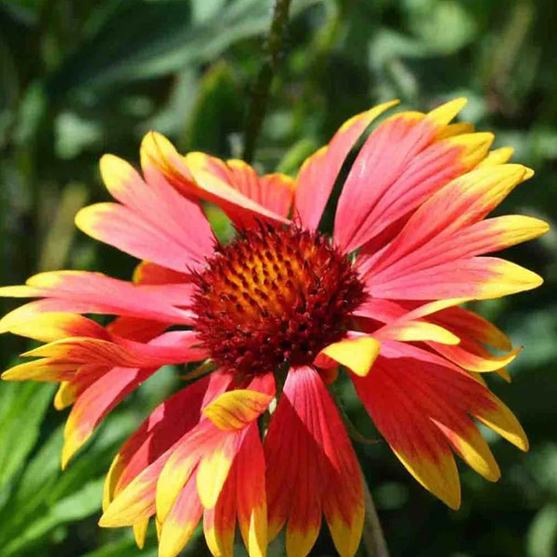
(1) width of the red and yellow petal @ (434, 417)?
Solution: 0.014 metres
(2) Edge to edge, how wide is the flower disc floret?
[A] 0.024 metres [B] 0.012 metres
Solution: [A]
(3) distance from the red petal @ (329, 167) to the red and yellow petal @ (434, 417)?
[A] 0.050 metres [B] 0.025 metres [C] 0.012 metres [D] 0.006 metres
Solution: [A]
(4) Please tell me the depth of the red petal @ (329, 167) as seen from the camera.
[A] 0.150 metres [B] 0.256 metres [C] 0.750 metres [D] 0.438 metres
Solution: [B]
